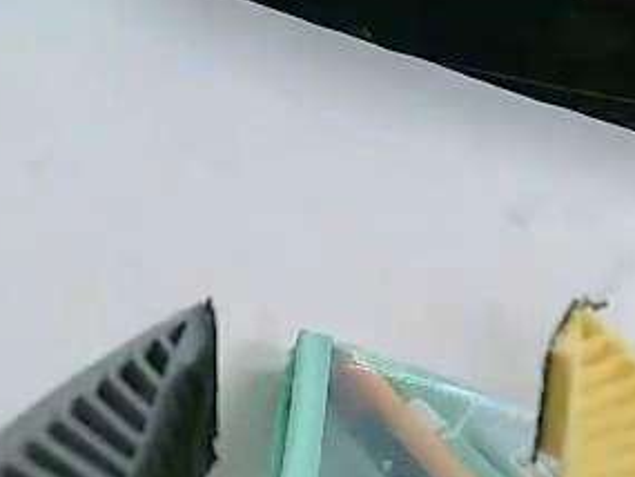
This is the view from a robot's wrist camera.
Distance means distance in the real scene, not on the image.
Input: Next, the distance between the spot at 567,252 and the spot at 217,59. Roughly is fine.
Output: 0.17 m
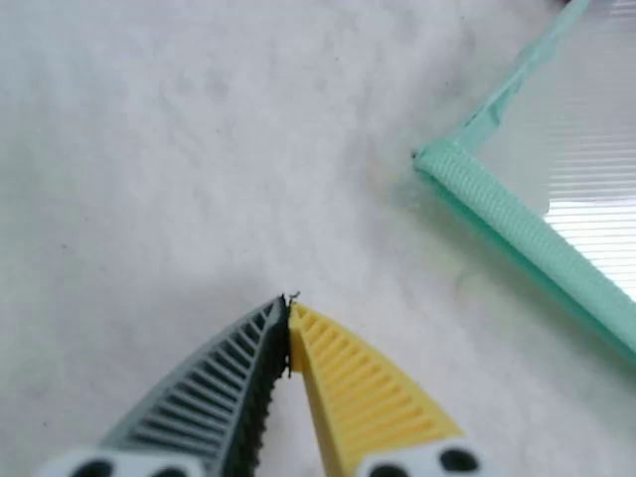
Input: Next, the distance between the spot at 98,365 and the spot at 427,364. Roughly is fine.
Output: 0.11 m
